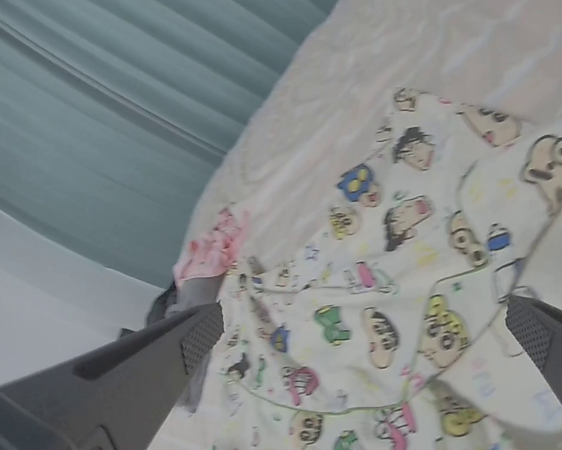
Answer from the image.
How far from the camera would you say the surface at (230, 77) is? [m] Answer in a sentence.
The surface at (230, 77) sits 1.44 m from the camera.
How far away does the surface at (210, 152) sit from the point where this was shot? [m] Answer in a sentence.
From the lens, the surface at (210, 152) is about 1.77 m away.
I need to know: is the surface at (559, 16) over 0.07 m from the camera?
Yep.
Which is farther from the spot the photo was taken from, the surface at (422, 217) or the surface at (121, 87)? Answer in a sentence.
Of the pair the surface at (422, 217) and the surface at (121, 87), the one farther out is the surface at (121, 87).
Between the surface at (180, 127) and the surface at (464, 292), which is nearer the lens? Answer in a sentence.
The nearer to the camera, of the surface at (464, 292) and the surface at (180, 127), is the surface at (464, 292).
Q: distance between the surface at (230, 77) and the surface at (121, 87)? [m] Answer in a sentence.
The distance from the surface at (230, 77) to the surface at (121, 87) is 0.61 m.
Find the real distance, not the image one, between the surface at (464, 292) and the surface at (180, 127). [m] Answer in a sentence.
The segment joining the surface at (464, 292) and the surface at (180, 127) has a length of 1.72 m.
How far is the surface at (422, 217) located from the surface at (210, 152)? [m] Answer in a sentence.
In the real scene, the surface at (422, 217) and the surface at (210, 152) are separated by 1.68 m, point to point.
